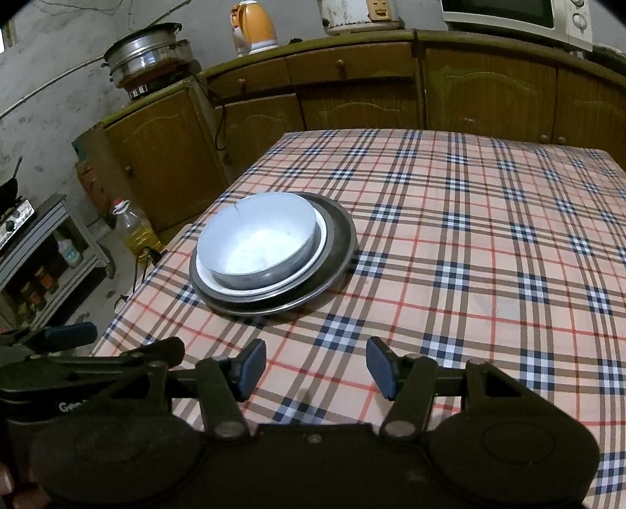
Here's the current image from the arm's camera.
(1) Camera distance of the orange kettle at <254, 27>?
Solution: It's roughly 749 mm from the lens.
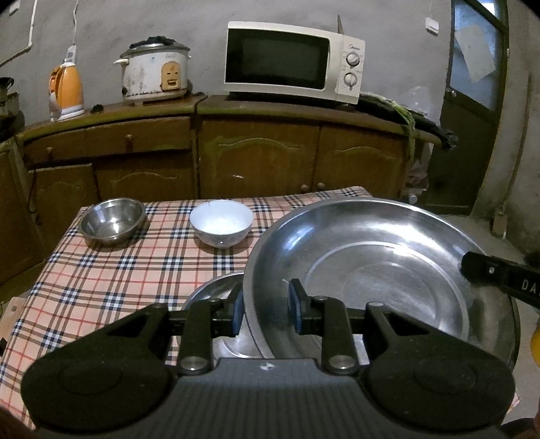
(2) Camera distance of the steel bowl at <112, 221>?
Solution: It's roughly 534 mm from the lens.
